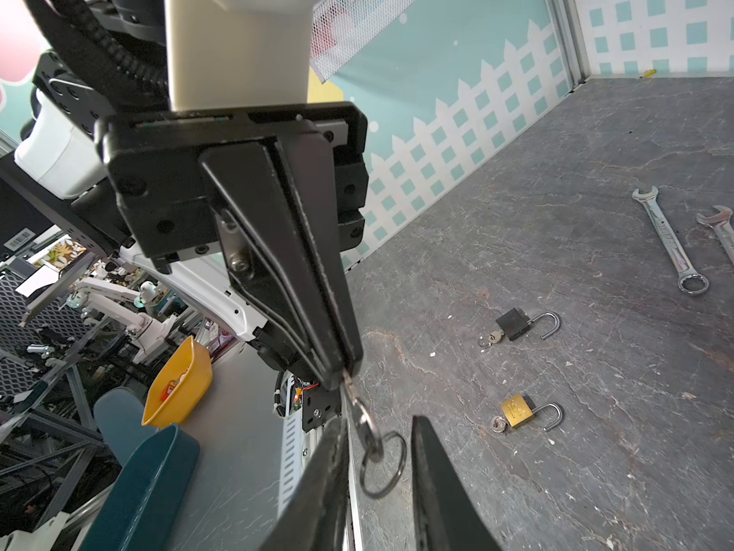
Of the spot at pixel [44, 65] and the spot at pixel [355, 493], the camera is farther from the spot at pixel [355, 493].
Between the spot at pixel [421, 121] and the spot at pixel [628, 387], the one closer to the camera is the spot at pixel [628, 387].
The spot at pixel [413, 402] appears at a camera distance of 41 centimeters.
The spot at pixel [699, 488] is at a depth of 21 centimeters.
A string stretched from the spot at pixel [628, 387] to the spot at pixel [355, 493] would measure 31 centimeters.
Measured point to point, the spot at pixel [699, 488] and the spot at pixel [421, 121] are 67 centimeters apart.
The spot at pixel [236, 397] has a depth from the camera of 68 centimeters.
